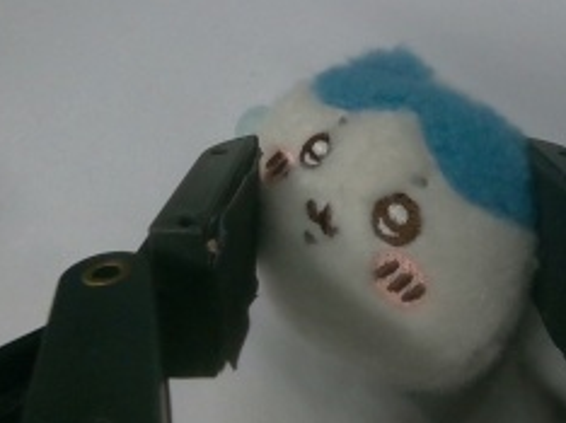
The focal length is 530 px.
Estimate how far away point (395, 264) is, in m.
0.077
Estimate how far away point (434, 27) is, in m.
0.147
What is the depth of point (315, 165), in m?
0.085
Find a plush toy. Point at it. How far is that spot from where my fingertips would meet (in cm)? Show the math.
Where the fingertips would meet: at (374, 182), depth ≈ 11.2 cm
Plush toy: at (395, 238), depth ≈ 7.7 cm
Ahead = object depth - fingertip depth = 7.7 - 11.2 = -3.5 cm
Right of the fingertips ≈ 0.0 cm
Down from the fingertips ≈ 0.6 cm
Straight-line distance = √(ahead² + right² + down²) = √((-3.5)² + 0.0² + 0.6²) = 3.6 cm
